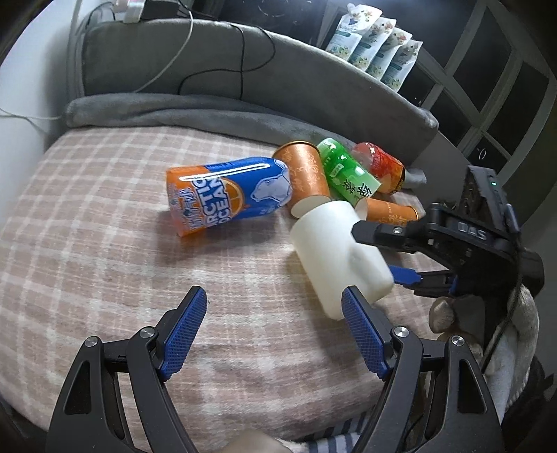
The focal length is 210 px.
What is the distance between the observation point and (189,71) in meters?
0.271

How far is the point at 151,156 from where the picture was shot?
0.249 m

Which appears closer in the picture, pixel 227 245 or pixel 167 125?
pixel 227 245

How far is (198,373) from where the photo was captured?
0.129m

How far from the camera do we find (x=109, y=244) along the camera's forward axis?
0.525 ft

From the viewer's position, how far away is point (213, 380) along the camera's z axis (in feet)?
0.425

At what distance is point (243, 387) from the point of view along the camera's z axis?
13.3 cm

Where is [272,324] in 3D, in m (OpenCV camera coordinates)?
(-0.002, 0.081, 0.174)

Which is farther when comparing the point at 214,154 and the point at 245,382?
the point at 214,154

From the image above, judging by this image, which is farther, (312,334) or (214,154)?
(214,154)

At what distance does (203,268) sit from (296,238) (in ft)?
0.295

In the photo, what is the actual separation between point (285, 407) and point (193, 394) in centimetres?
7.3

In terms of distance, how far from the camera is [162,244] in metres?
0.184

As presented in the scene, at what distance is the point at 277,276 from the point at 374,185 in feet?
0.657

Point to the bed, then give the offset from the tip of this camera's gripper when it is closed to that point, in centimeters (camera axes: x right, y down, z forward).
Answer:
(104, 244), offset (-16.3, -2.3, 2.7)

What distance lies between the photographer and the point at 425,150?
1.479 ft

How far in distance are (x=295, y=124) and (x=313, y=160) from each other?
0.146 metres

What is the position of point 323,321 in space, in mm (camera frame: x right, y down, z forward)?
(47, 86, 191)
